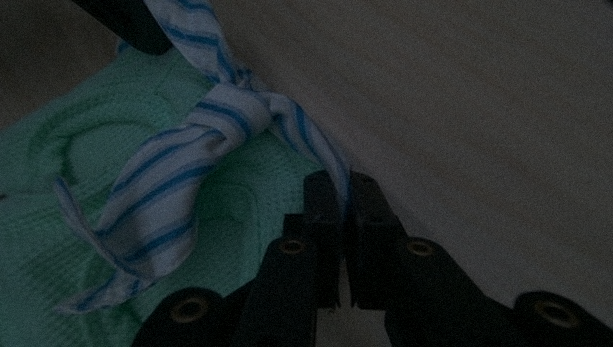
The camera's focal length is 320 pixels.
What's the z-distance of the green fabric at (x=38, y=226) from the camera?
99 millimeters
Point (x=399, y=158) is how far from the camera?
139 millimeters
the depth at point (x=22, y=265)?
90 millimeters
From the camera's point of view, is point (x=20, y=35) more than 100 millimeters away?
yes
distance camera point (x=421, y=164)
137 millimeters
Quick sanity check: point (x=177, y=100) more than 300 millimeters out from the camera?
no
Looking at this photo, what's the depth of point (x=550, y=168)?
132 millimeters
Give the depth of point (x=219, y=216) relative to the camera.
108 millimeters
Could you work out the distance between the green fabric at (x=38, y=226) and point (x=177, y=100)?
62 millimeters
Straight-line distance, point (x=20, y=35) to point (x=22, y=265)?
177 millimeters
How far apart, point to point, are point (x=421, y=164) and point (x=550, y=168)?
53 millimeters
